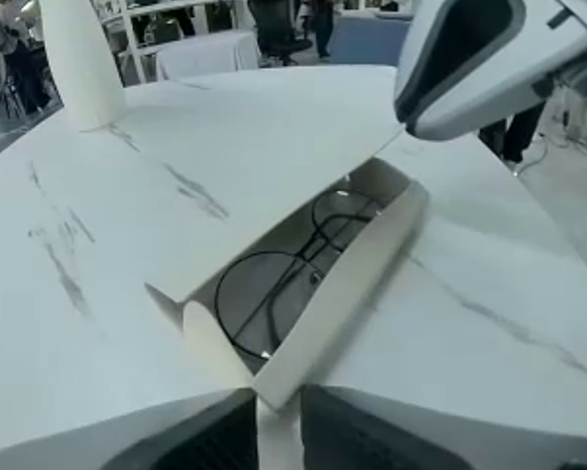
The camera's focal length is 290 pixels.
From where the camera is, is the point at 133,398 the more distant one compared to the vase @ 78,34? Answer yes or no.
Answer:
No.
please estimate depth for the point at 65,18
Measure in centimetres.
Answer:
27.2
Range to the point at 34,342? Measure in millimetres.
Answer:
128
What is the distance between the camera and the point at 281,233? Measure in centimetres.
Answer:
17.8
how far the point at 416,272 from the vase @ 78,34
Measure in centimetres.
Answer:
47.7
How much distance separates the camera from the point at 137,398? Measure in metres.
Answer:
0.111
